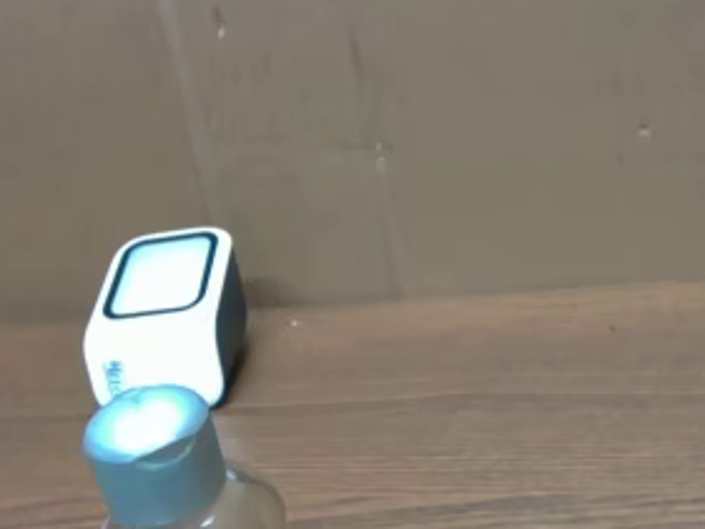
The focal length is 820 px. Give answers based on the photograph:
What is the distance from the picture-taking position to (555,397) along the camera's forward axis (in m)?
0.47

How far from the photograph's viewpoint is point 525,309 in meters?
0.60

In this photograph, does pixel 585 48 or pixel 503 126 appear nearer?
pixel 585 48

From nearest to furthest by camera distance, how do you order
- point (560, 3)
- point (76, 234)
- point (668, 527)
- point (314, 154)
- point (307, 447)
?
point (668, 527), point (307, 447), point (560, 3), point (314, 154), point (76, 234)

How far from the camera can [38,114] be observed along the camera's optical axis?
690mm

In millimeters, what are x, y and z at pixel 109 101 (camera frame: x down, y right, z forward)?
(-127, -190, 668)

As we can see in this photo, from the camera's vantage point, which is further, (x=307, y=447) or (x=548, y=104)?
(x=548, y=104)

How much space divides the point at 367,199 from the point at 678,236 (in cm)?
23.5

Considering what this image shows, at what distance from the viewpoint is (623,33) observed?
0.54m

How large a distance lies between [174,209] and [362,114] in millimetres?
184

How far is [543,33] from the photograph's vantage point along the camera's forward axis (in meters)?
0.56

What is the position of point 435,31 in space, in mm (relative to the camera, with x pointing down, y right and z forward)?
(-161, 59, 578)

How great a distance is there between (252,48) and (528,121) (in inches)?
8.23

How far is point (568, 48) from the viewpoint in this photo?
21.94 inches

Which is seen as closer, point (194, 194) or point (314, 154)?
point (314, 154)

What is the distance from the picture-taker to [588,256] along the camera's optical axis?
1.997 feet

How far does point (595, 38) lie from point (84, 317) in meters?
0.50

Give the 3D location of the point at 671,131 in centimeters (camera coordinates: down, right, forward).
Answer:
(-9.2, 22.2, 55.8)

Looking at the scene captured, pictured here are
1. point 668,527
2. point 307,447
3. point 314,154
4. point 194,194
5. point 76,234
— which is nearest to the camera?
point 668,527

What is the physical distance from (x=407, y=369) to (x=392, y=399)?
3.8cm

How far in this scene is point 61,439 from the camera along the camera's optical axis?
21.38 inches

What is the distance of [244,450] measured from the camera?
487 millimetres

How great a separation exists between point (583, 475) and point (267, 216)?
14.02 inches
